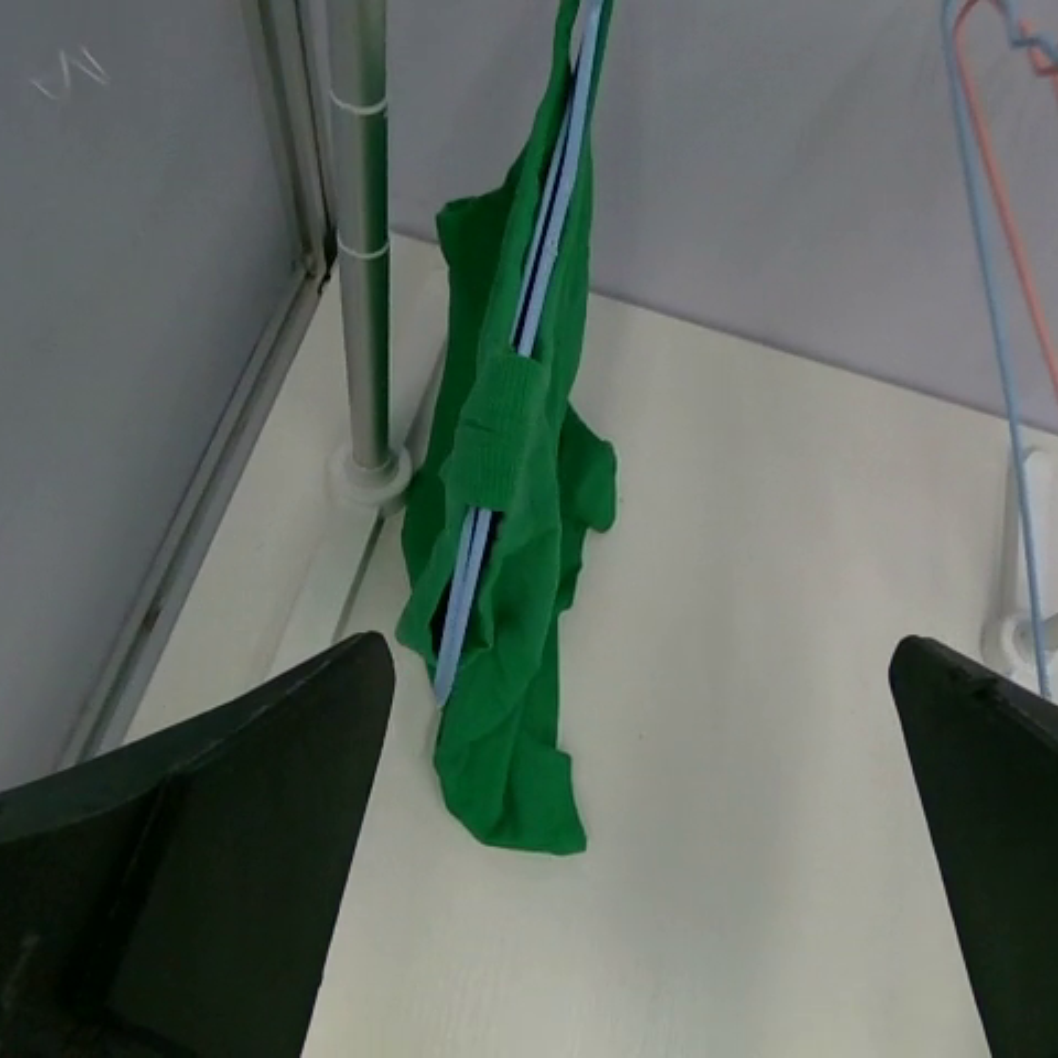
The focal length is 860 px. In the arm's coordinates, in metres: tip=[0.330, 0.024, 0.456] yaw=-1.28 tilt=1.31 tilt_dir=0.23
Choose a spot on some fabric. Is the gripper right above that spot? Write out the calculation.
Fabric: pixel (512, 450)
Where the gripper would land: (484, 857)
Error right in the picture ≈ -0.023 m, after correcting for the viewing angle (in raw pixels, the point is right of the landing spot)
Error up in the picture ≈ 0.086 m
Picture right, in the arm's axes = (cos(yaw), sin(yaw)) = (cos(-1.28), sin(-1.28)) = (0.287, -0.958)
Picture up, in the arm's axes = (-sin(yaw), cos(yaw)) = (0.958, 0.287)
Move = error right * picture right + error up * picture up = -0.023 * (0.287, -0.958) + 0.086 * (0.958, 0.287) = (0.076, 0.047) m
New position = tip + move = (0.330, 0.024) + (0.076, 0.047) = (0.406, 0.071) m
Distance to move = sqrt(0.076^2 + 0.047^2) = 0.089 m
Lined up (within 0.02 m)? 0.089 >= 0.02, so no
